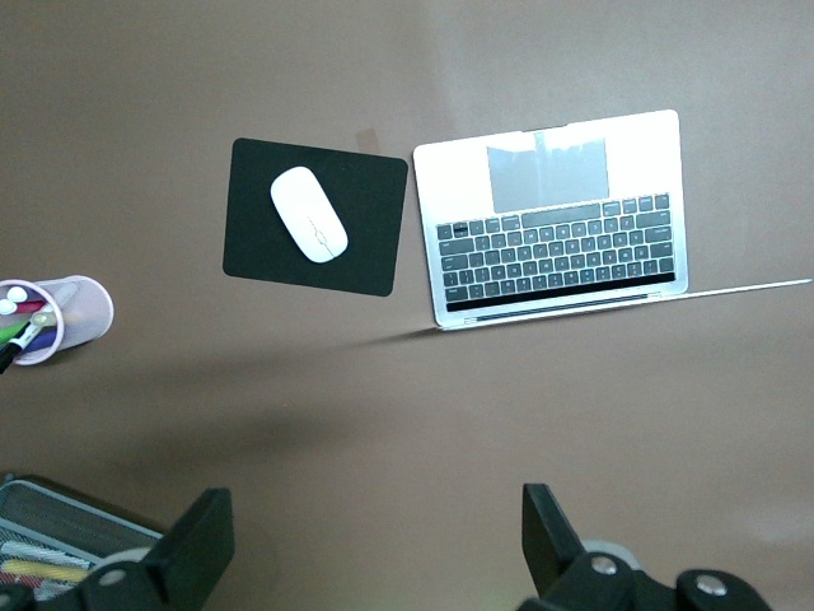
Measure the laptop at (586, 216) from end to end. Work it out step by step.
Real size ~ 29.9 cm
Edge pixels: (425, 239), (682, 203)
Apparent size = sqrt((682 - 425)**2 + (239 - 203)**2) = 260 px
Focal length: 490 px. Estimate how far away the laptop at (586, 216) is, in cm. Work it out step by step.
Depth = focal length * real size / apparent size = 490 * 29.9 / 260 = 56.4 cm
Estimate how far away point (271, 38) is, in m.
0.55
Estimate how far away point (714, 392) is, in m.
0.60
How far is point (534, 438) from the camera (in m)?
0.61
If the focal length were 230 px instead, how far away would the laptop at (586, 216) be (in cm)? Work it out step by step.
Depth = focal length * real size / apparent size = 230 * 29.9 / 260 = 26.4 cm
